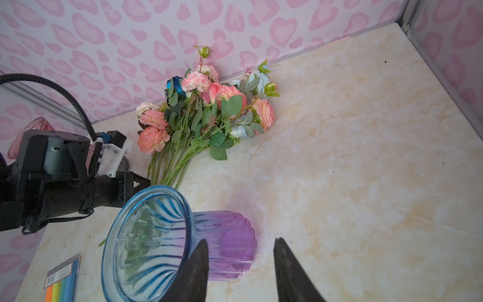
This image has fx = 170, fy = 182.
If an ultrasonic sensor beside the lens pinged both, which echo would return first: the pink rose at x=153, y=139 or the vase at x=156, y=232?
=> The vase.
If both were identical tools, which would look larger to this wrist camera, the pink rose at x=153, y=139 or the vase?
=> The vase.
To push the vase aside, should the gripper travel along the right or left part of the frame?
=> Left.
Which side edge of the image, left or right, would the vase reach first if pushed sideways along the shortest route out?
=> Left.
